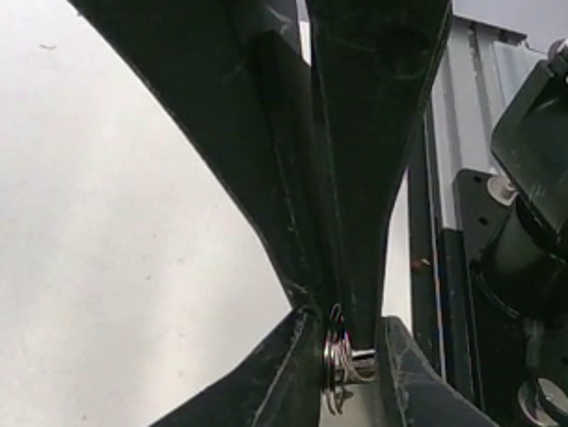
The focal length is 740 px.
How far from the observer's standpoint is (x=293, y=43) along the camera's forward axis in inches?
4.80

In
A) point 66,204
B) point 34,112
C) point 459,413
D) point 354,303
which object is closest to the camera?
point 459,413

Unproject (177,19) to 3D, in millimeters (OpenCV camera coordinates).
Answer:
(-13, -25, 97)

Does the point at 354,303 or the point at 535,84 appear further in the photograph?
the point at 535,84

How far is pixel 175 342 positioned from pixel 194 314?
0.020 metres

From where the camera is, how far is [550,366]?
390 millimetres

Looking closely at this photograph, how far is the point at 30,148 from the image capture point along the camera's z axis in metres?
0.444

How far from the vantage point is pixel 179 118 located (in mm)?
115

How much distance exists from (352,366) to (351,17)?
8.2cm

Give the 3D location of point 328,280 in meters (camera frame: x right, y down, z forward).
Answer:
(0.009, 0.013, 0.143)

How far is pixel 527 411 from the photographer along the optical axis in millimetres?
367

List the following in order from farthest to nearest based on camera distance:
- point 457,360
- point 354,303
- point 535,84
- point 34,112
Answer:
point 34,112 → point 457,360 → point 535,84 → point 354,303

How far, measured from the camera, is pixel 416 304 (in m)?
0.416

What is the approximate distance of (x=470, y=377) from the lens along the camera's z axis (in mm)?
381

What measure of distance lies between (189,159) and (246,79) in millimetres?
358

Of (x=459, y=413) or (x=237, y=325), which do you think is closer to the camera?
(x=459, y=413)

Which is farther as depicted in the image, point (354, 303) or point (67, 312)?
point (67, 312)

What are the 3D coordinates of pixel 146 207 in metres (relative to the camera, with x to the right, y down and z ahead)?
(-0.077, -0.003, 0.428)

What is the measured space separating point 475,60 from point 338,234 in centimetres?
53.0

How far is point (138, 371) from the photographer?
1.162ft

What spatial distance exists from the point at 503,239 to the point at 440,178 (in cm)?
10.7

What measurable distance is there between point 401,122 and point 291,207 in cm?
2.7

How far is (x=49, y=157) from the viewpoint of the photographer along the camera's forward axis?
0.440m
